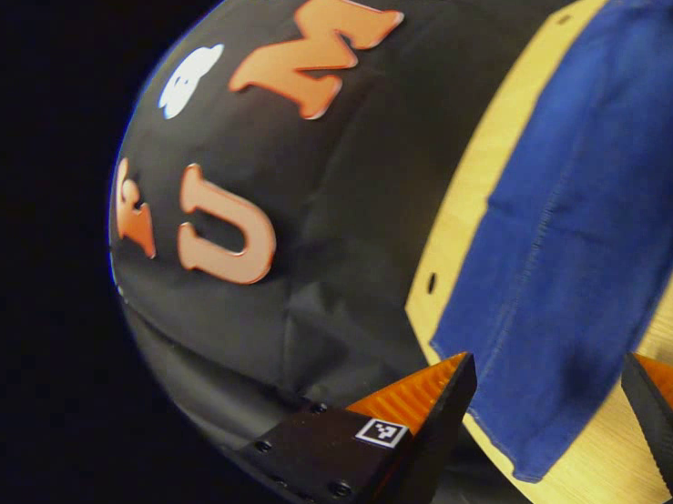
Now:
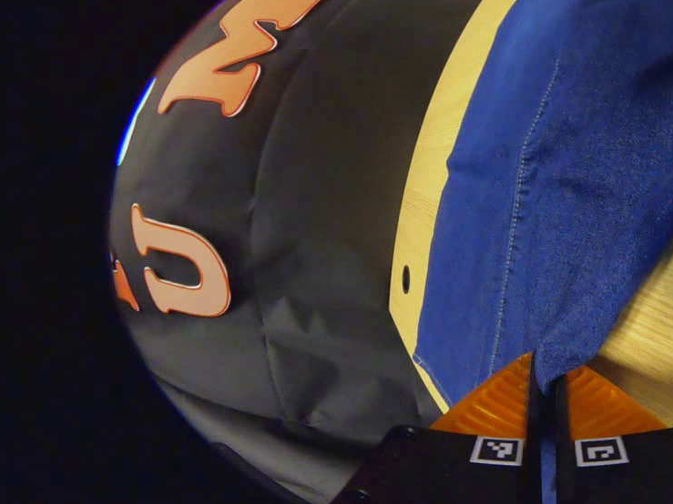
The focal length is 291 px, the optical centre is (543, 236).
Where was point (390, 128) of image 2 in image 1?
[436, 157]
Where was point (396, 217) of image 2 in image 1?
[428, 231]
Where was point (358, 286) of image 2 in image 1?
[383, 283]
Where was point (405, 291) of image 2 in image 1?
[429, 293]
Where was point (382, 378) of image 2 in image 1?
[385, 364]
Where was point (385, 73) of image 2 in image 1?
[439, 109]
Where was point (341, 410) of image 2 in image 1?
[339, 387]
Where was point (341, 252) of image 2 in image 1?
[376, 252]
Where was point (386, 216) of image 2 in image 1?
[420, 228]
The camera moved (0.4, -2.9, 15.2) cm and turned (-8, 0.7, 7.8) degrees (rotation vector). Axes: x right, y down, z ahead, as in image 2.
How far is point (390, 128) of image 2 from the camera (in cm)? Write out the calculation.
Match in image 1: (436, 157)
Lens distortion: too large to triangulate
Depth by eye ≈ 57.0 cm
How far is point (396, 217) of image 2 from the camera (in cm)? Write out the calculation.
Match in image 1: (428, 231)
Lens distortion: too large to triangulate
Depth by eye ≈ 65.4 cm
